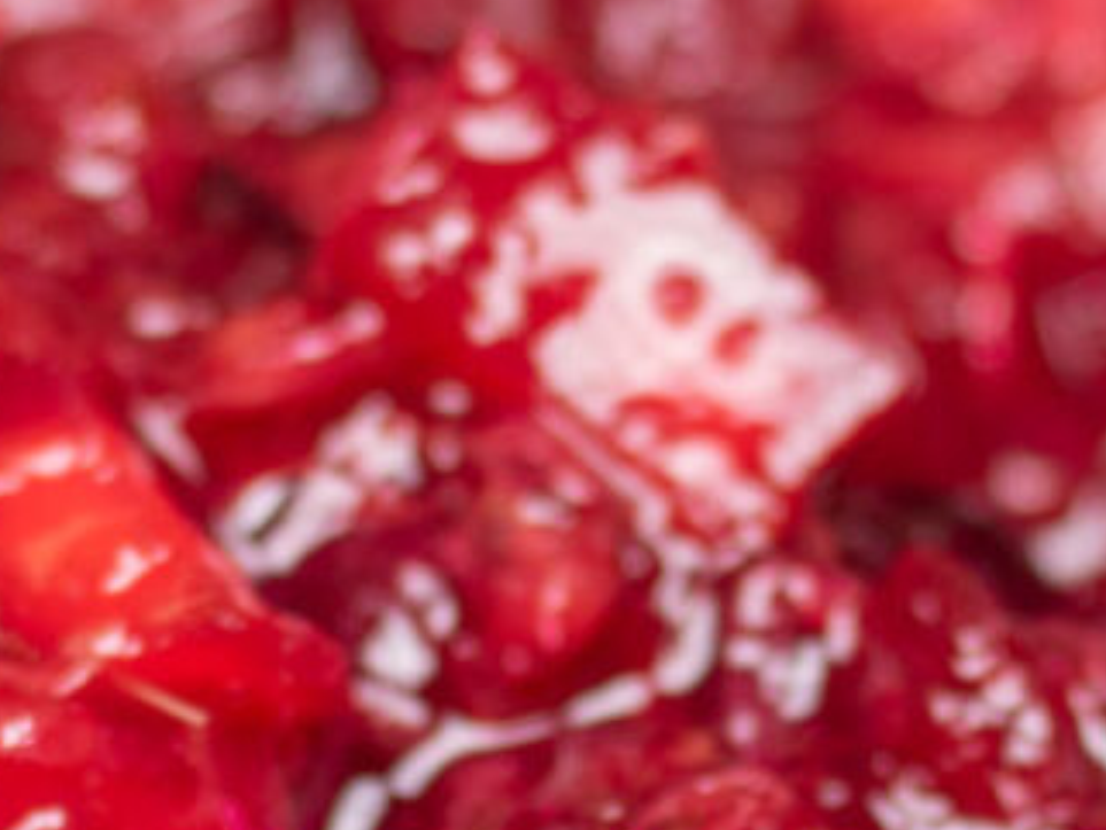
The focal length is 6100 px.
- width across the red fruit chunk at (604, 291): 1.4 cm
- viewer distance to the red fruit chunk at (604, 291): 27.8 cm
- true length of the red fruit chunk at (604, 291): 2.5 cm
